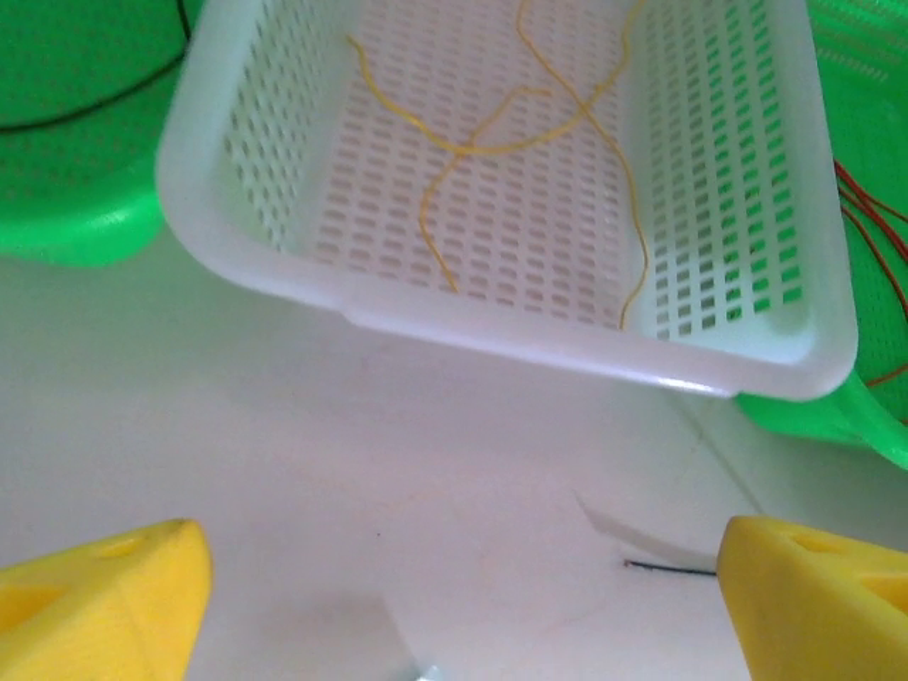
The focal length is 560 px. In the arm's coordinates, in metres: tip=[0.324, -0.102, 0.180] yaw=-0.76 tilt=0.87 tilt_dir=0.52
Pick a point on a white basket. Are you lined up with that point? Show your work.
White basket: at (291, 180)
Going straight down, the gripper lands at: (339, 554)
Gap right in the image ≈ -0.037 m
Gap up in the image ≈ 0.164 m
Image right, in the arm's axes = (cos(yaw), sin(yaw)) = (cos(-0.76), sin(-0.76)) = (0.725, -0.689)
Image up, in the arm's axes = (-sin(yaw), cos(yaw)) = (0.689, 0.725)
Move = gap right · image right + gap up · image up = -0.037 · (0.725, -0.689) + 0.164 · (0.689, 0.725) = (0.086, 0.144) m
New position = tip + move = (0.324, -0.102) + (0.086, 0.144) = (0.410, 0.042) m
Distance to move = √(0.086² + 0.144²) = 0.168 m
Lined up (within 0.02 m)? 0.168 ≥ 0.02, so no
